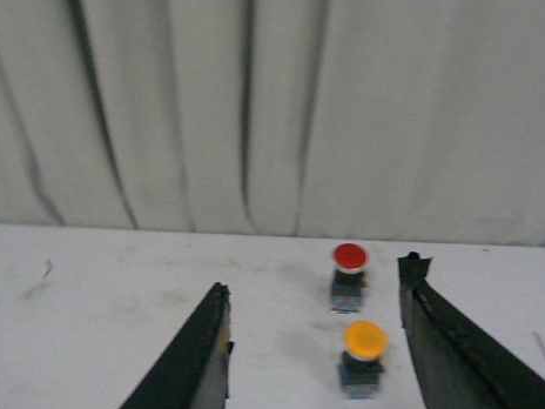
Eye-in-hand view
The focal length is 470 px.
How much farther from the camera is the surface at x=47, y=268 than the yellow button near x=363, y=357? I need it in millimetres. Leave out the unit.
=> 183
Estimate the camera's range to the surface at x=157, y=140. I need it in millimetres. Leave out the unit.
=> 526
how far between the yellow button near x=363, y=357 and the surface at x=305, y=66
I need it in millimetres. Leave out the unit.
=> 274
Looking at this photo, what's the depth of the surface at x=136, y=199? I need it in millimetres. Leave out the unit.
=> 586
Need depth of the surface at x=229, y=9 from the camera. I need it in millimetres. Leave out the unit.
=> 419
Give an estimate of the distance between the surface at x=157, y=140 and the surface at x=512, y=261. I need it in millimetres. Leave out the unit.
=> 464
Tell me the distance between the camera and the surface at x=512, y=261. I need it in millimetres. Leave out the unit.
=> 602
How far is the surface at x=305, y=226 from me, looking through this camera? I need it in millimetres. Leave out the unit.
=> 604
